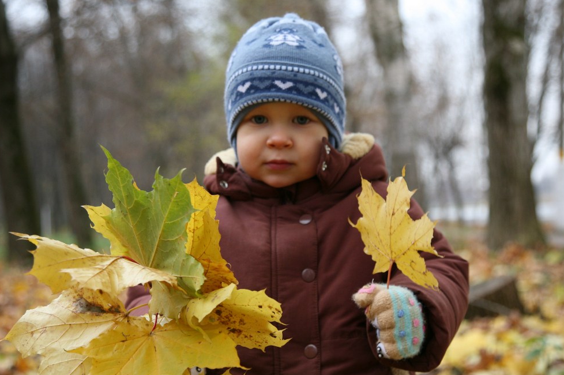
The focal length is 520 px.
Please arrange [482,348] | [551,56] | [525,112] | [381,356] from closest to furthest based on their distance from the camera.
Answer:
[381,356], [482,348], [525,112], [551,56]

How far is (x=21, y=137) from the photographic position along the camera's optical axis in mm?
9024

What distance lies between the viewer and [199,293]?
0.89 meters

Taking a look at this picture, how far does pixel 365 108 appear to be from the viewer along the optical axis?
16071mm

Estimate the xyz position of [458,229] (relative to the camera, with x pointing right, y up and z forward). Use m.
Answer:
(6.54, -1.57, 19.19)

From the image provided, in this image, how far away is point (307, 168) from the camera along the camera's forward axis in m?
1.39

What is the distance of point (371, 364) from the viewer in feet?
4.22

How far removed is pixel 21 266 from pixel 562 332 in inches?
337

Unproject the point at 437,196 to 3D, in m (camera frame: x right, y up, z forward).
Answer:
(11.38, -0.65, 37.78)

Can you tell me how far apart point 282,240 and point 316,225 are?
101 millimetres

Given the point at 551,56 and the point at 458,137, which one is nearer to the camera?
the point at 551,56

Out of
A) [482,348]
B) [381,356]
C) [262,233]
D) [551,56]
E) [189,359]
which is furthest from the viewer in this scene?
[551,56]

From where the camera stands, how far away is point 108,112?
2558 cm

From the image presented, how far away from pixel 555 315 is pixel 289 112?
345 cm

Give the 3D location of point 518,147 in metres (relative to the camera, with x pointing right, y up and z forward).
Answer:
(3.00, 0.51, 6.53)

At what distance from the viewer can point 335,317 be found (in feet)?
4.24

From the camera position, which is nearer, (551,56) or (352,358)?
(352,358)

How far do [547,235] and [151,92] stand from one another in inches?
620

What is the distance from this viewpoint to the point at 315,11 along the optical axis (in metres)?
11.9

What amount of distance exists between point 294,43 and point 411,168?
617 cm

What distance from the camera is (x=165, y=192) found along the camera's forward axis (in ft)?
2.73

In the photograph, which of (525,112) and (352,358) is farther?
(525,112)

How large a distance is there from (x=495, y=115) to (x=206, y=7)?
35.4ft
